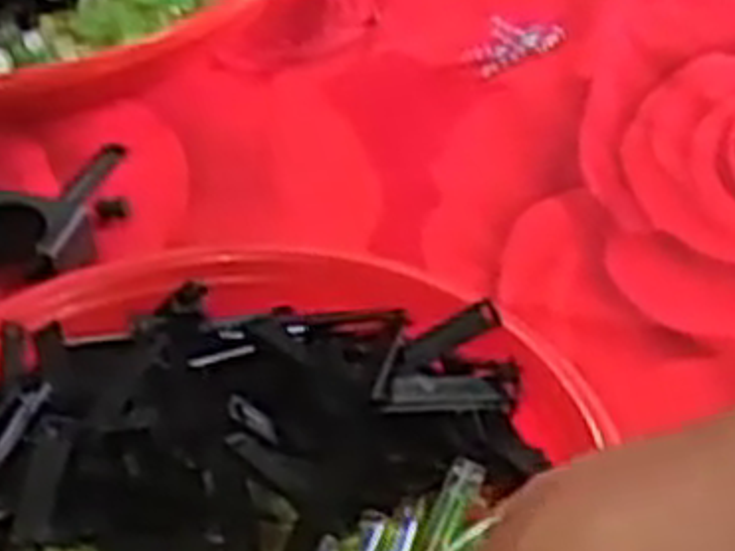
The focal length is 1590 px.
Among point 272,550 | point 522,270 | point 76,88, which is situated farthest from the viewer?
point 76,88

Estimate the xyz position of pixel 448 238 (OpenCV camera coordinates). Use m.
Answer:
(0.029, -0.013, 0.558)

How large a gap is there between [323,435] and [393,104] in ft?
0.67

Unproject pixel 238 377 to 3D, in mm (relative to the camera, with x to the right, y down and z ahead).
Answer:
(-39, 31, 478)

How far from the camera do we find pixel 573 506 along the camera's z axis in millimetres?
239

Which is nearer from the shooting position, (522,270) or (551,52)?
(522,270)

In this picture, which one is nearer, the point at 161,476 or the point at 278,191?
the point at 161,476

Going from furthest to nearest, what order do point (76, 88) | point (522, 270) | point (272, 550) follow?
point (76, 88), point (522, 270), point (272, 550)

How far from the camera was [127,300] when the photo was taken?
524mm

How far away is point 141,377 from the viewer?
0.49m

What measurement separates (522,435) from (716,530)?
0.25m

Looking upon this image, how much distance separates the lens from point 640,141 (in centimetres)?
59.6

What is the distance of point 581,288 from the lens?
0.53 m

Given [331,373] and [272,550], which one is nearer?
[272,550]

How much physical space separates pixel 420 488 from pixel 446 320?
67mm

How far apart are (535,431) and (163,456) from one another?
11.1cm

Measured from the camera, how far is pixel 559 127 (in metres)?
0.62

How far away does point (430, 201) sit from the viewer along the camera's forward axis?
580mm

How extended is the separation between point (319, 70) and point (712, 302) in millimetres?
207

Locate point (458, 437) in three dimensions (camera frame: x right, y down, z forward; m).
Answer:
(0.027, 0.047, 0.460)

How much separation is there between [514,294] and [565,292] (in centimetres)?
1.7

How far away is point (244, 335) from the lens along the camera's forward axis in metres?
0.48

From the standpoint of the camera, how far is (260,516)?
1.447ft
